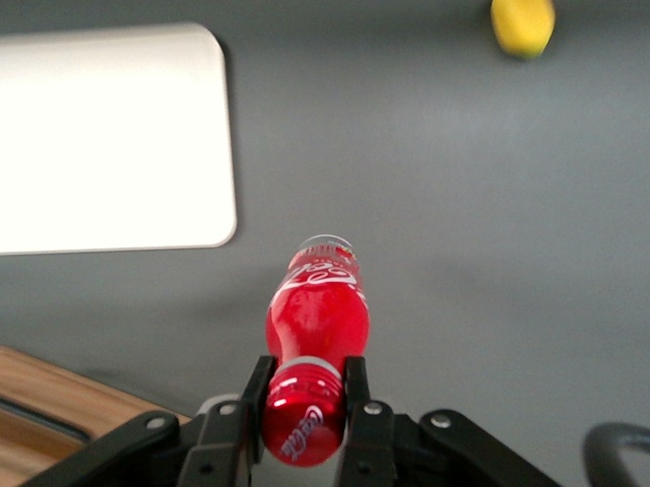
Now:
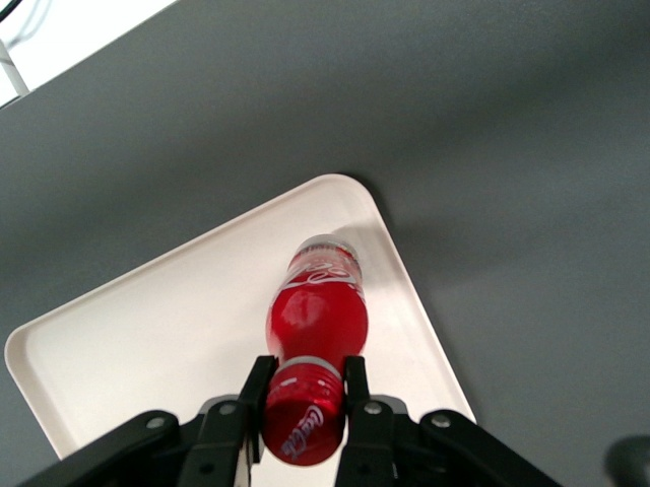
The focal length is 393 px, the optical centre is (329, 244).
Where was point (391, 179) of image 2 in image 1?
[240, 59]
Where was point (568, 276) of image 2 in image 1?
[318, 159]
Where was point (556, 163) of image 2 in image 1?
[334, 89]
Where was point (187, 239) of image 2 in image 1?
[103, 44]
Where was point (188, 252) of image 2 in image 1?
[101, 52]
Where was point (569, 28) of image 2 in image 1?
[366, 15]
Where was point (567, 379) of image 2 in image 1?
[297, 222]
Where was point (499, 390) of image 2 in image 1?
[257, 214]
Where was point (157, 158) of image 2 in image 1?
out of view
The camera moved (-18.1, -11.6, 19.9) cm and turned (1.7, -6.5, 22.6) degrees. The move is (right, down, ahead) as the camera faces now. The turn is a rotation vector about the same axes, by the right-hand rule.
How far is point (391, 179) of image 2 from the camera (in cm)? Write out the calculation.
Same point in image 1: (240, 59)
Lens distortion: small
With the camera's turn undone = (240, 59) rotated by (-1.7, 6.5, -22.6) degrees = (227, 115)
Parallax in x = 227 - 391 = -164 px
Pixels from centre = 227 - 329 = -102 px
Depth = (focal length × move right - pixels from centre × move ahead) / parallax = (393 × (-18.1) - (-102) × 19.9) / (-164) = (-7113.3 - (-2029.8)) / (-164) = -5083.5 / (-164) = 31.0 cm
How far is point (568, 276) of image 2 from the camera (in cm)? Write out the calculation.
Same point in image 1: (318, 159)
Lens distortion: small
With the camera's turn undone = (318, 159) rotated by (-1.7, 6.5, -22.6) degrees = (332, 173)
Parallax in x = 332 - 568 = -236 px
Pixels from centre = 332 - 329 = 3 px
Depth = (focal length × move right - pixels from centre × move ahead) / parallax = (393 × (-18.1) - 3 × 19.9) / (-236) = (-7113.3 - 59.7) / (-236) = -7173 / (-236) = 30.4 cm
